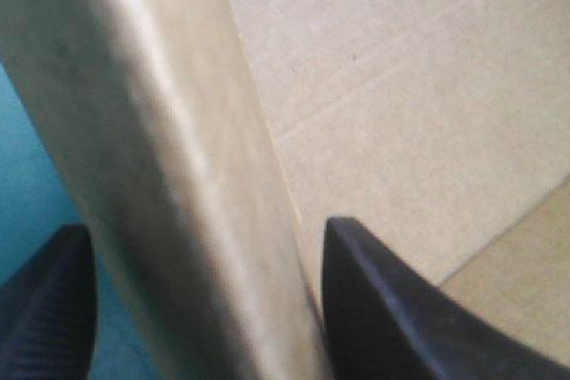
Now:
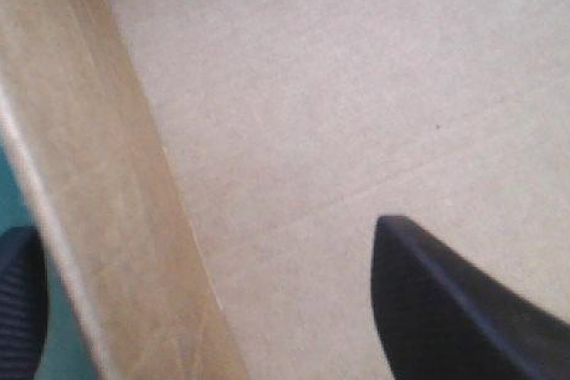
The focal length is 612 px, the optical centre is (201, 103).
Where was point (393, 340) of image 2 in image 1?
on the gripper
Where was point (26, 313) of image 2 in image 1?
on the gripper
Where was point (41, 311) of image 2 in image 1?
on the gripper
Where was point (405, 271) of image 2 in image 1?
on the gripper
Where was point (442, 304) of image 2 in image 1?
on the gripper
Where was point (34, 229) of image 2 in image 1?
on the gripper
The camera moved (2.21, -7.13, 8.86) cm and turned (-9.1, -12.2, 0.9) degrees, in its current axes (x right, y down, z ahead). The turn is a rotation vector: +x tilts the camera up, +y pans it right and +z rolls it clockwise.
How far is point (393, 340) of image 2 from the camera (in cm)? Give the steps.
Same point in image 1: it moves with the camera, so can't triangulate
Depth by eye: about 10.8 cm
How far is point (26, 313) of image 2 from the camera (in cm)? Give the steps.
Same point in image 1: it moves with the camera, so can't triangulate
Depth by eye: about 10.7 cm
